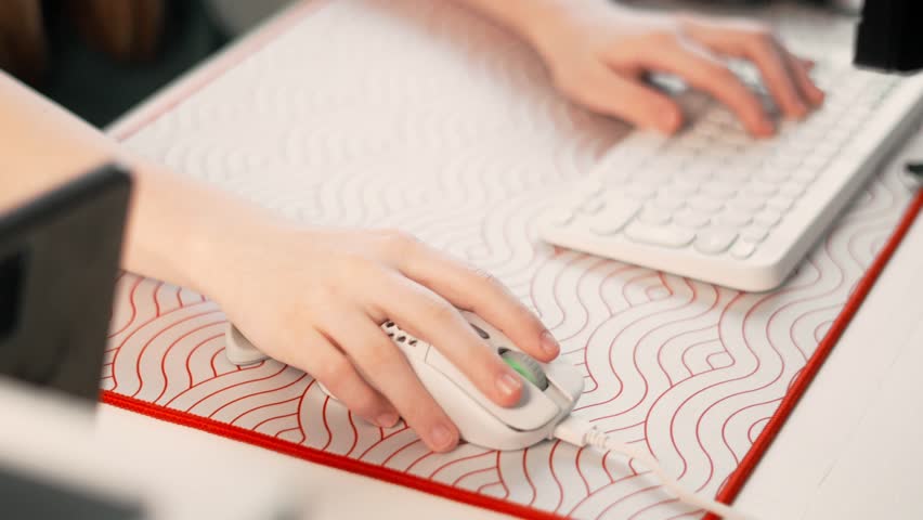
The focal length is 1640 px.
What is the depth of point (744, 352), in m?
0.589
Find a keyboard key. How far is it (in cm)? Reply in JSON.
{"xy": [659, 234], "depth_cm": 63.6}
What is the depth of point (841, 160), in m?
0.688
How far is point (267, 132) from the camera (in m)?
0.738
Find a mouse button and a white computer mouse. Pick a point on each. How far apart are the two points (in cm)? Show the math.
Mouse button: at (510, 416), depth ≈ 53.3 cm
White computer mouse: at (466, 399), depth ≈ 53.8 cm
Gap in the image plane ≈ 1.5 cm
Depth gap = 53.8 - 53.3 = 0.5 cm
Distance = √(gap in the image plane² + depth gap²) = √(1.5² + 0.5²) = 1.6 cm
